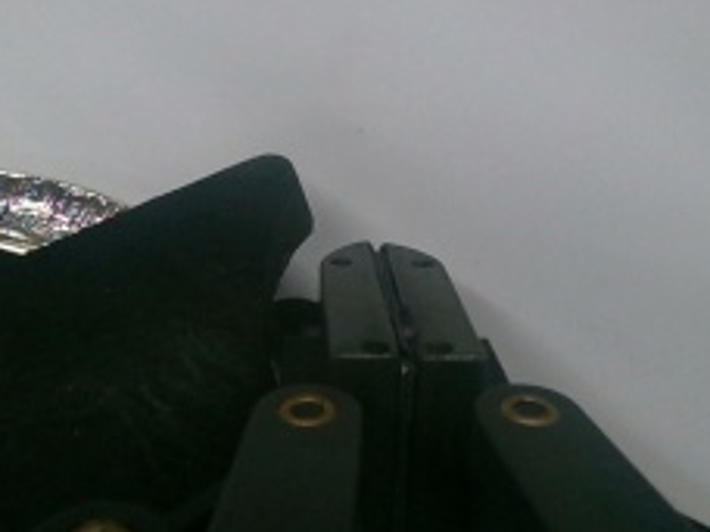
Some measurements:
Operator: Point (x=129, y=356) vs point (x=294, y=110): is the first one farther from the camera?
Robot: No.
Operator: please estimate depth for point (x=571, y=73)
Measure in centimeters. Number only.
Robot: 14.1
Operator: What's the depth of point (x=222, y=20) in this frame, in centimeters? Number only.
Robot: 14.2
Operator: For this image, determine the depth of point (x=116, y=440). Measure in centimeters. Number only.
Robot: 8.5
